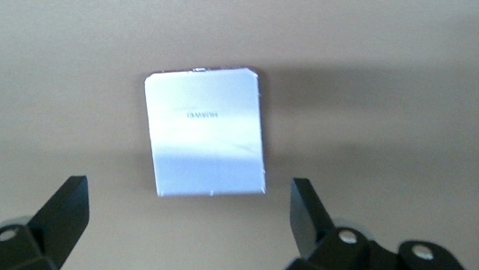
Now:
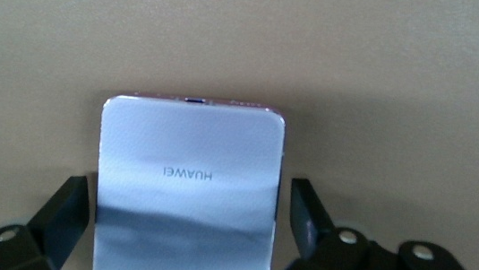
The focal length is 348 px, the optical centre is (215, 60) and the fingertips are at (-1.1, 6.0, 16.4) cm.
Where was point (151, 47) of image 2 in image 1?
[168, 41]
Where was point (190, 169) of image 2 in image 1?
[203, 112]
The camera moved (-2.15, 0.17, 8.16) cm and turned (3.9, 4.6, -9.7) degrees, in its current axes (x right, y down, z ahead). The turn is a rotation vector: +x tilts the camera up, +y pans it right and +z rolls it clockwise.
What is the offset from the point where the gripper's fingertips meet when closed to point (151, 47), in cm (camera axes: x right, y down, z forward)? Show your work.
Same point in image 1: (168, 41)
Lens distortion: small
Without the rotation = (168, 41) rotated by (-3.9, -4.6, 9.7) degrees = (141, 54)
Shift in x = 141 - 151 = -10 px
Pixels from centre = 141 - 215 = -74 px
Depth = (focal length * move right - pixels from centre * move ahead) / shift = (348 * (-2.15) - (-74) * 8.16) / (-10) = (-748.2 - (-603.84)) / (-10) = -144.36 / (-10) = 14.4 cm
Right of the camera = (x - centre x) * depth / focal length = (151 - 215) * 14.4 / 348 = -2.6 cm
Down from the camera = (y - centre y) * depth / focal length = (47 - 60) * 14.4 / 348 = -0.5 cm
From the fingertips = (right, down, depth) - fingertips = (-2.6, -0.5, 14.4) - (-1.1, 6.0, 16.4) = (-1.5, -6.5, -2.0) cm
Between the fingers? no
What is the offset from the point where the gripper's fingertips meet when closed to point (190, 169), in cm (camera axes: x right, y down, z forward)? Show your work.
Same point in image 1: (203, 112)
Lens distortion: small
Without the rotation = (203, 112) rotated by (-3.9, -4.6, 9.7) degrees = (164, 132)
Shift in y = 132 - 169 = -37 px
Pixels from centre = 132 - 60 = 72 px
Depth = (focal length * move down - pixels from centre * move ahead) / shift = (348 * 0.17 - 72 * 8.16) / (-37) = (59.16 - 587.52) / (-37) = -528.36 / (-37) = 14.3 cm
Right of the camera = (x - centre x) * depth / focal length = (190 - 215) * 14.3 / 348 = -1.0 cm
Down from the camera = (y - centre y) * depth / focal length = (169 - 60) * 14.3 / 348 = 4.5 cm
From the fingertips = (right, down, depth) - fingertips = (-1.0, 4.5, 14.3) - (-1.1, 6.0, 16.4) = (0.1, -1.5, -2.1) cm
Between the fingers? maybe
